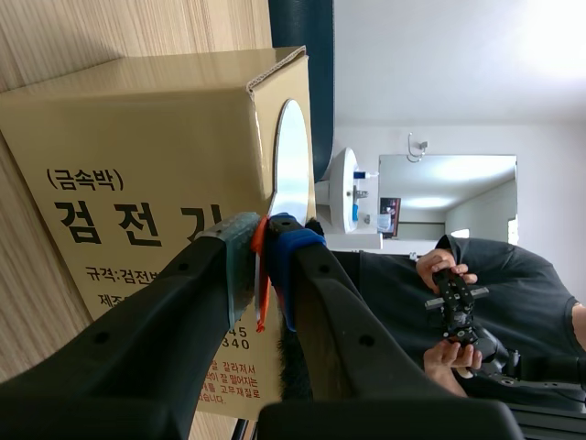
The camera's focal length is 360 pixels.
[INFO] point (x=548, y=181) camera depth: 2.4 m
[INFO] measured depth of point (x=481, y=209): 2.8 m
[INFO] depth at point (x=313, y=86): 0.6 m
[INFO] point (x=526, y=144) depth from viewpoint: 2.4 m
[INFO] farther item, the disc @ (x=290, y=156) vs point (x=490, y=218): point (x=490, y=218)
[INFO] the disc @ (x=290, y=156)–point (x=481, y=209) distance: 3.0 m
